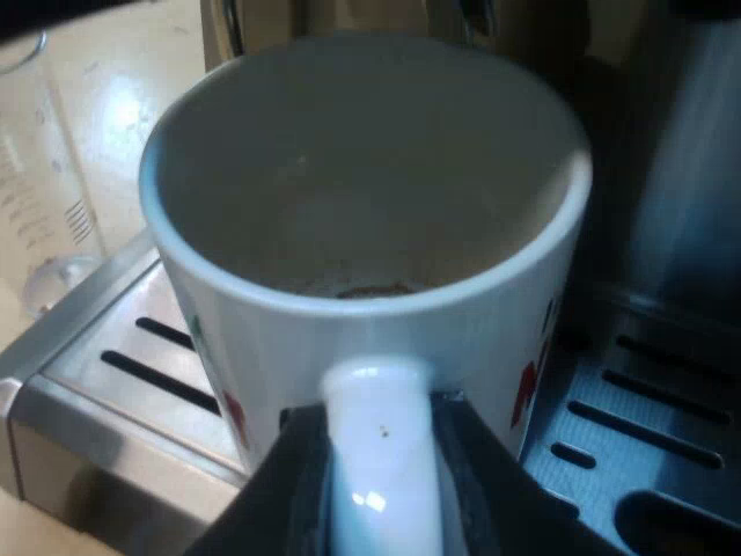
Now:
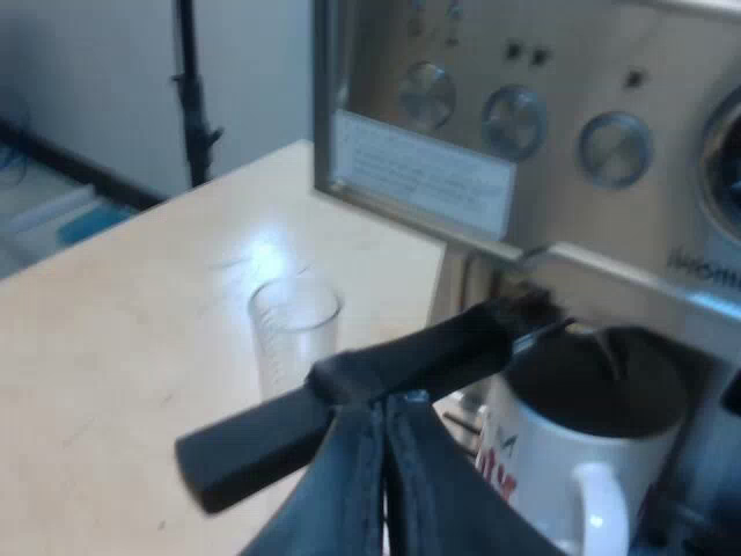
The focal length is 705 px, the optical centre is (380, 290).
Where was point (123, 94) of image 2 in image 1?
out of view
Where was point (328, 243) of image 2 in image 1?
[129, 37]
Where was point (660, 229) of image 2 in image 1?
out of view
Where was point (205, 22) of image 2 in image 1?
out of view
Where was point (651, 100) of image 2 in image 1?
out of view
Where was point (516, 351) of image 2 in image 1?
out of view
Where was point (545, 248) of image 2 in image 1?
out of view
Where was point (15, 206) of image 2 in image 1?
out of view
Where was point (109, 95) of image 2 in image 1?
out of view
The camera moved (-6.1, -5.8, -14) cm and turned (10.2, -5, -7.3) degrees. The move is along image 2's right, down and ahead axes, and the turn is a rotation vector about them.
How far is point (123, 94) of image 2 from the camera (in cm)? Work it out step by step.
In image 1: out of view, so can't triangulate
Depth by eye ≈ 196.3 cm
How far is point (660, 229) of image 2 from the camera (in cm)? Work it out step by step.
In image 1: out of view, so can't triangulate
Depth by eye ≈ 19.4 cm
